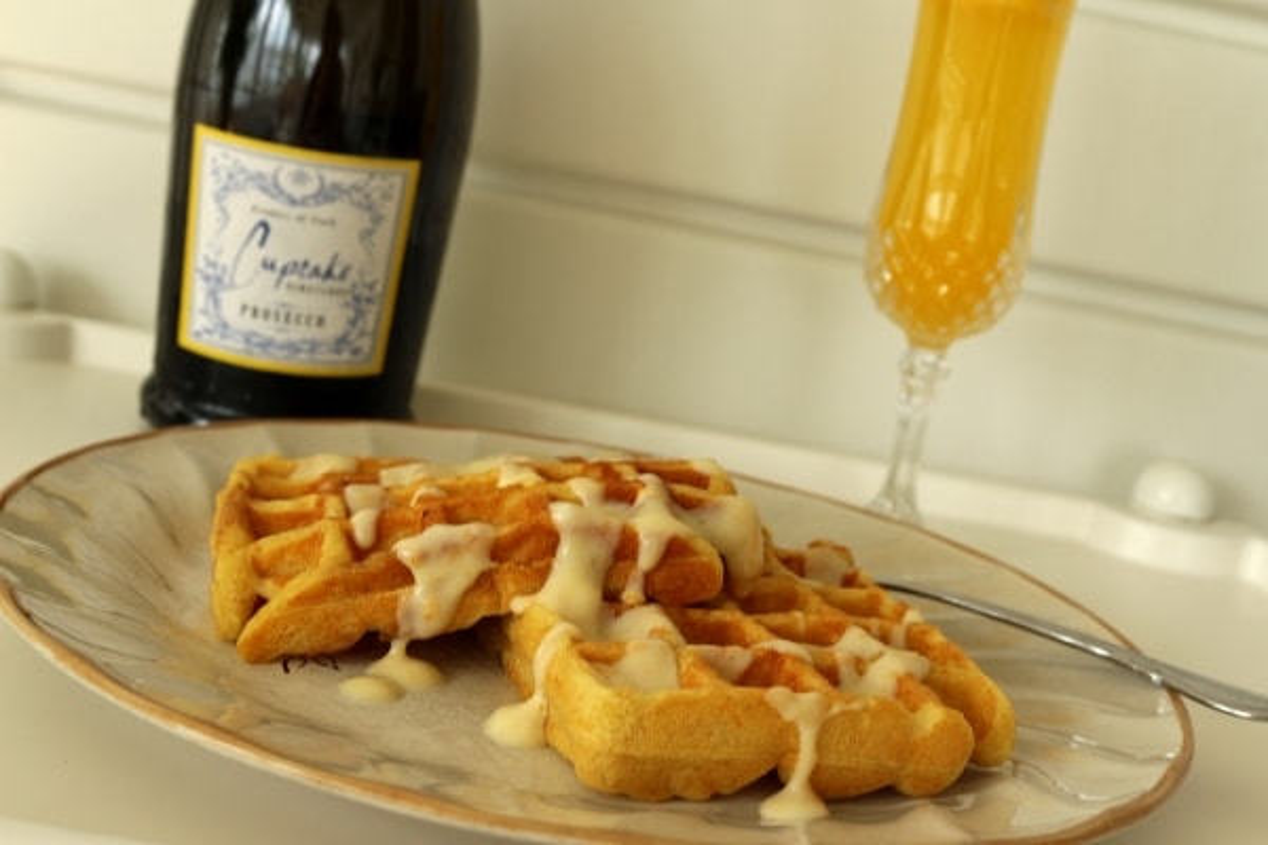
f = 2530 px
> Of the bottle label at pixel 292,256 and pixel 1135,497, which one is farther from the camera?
pixel 1135,497
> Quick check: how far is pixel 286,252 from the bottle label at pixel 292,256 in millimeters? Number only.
3
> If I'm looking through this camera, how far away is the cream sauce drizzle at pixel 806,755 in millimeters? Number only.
619
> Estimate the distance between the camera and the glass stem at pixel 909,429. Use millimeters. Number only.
911
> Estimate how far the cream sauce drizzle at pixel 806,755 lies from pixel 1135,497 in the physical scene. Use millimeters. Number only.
383
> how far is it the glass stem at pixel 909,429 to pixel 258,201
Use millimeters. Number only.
248
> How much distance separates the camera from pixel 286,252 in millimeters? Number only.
835
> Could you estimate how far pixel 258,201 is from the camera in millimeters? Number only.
830
